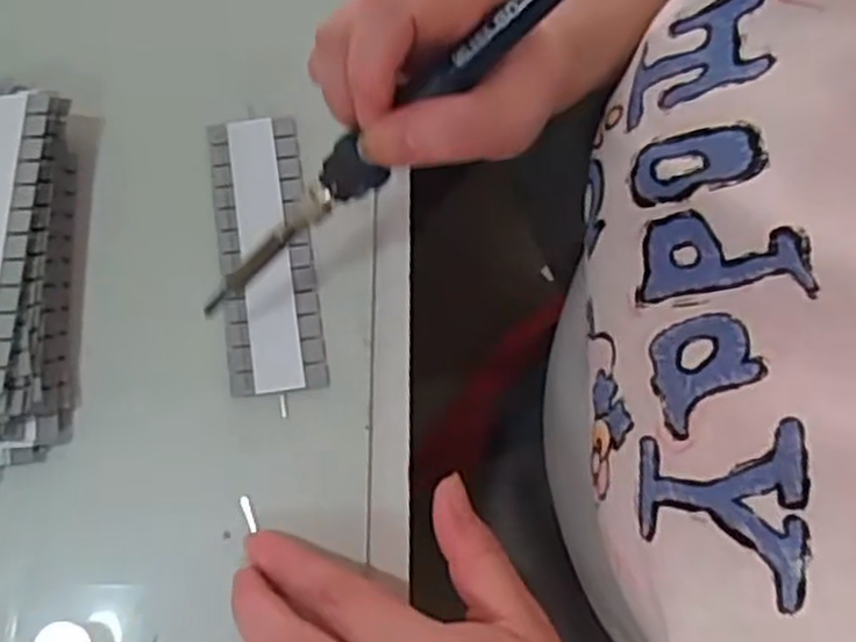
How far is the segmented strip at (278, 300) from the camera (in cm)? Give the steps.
Endpoints: (242, 121), (277, 397)
True size ≈ 12.1 cm
Size in pixels = sqrt((277 - 242)^2 + (397 - 121)^2) = 278 px
Focal length ≈ 850 px
Distance from the camera = focal length * true size / size in pixels = 850 * 12.1 / 278 = 37.0 cm
